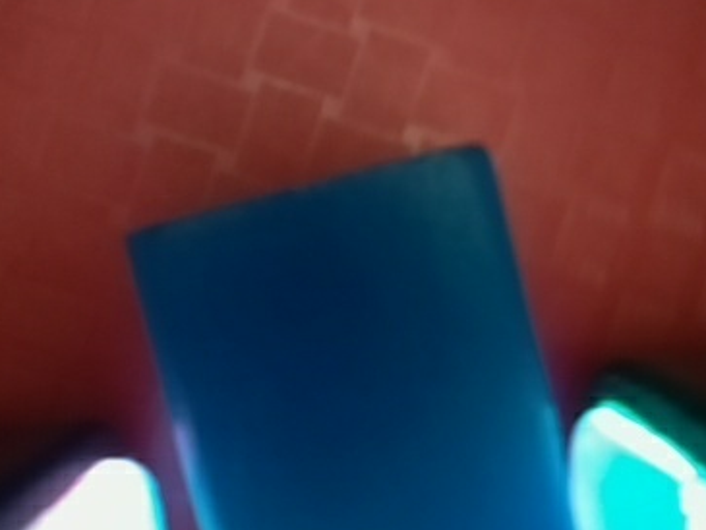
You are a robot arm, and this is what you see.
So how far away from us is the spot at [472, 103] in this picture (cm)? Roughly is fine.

About 7 centimetres.

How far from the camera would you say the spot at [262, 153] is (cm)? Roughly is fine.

Maybe 7 centimetres.

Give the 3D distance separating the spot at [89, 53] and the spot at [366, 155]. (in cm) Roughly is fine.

Approximately 3 centimetres.

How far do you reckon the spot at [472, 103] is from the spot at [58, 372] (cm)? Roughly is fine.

About 6 centimetres, straight-line.

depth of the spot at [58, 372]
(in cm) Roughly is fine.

The depth is 7 centimetres.

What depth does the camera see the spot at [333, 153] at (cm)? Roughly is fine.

It's about 7 centimetres away.

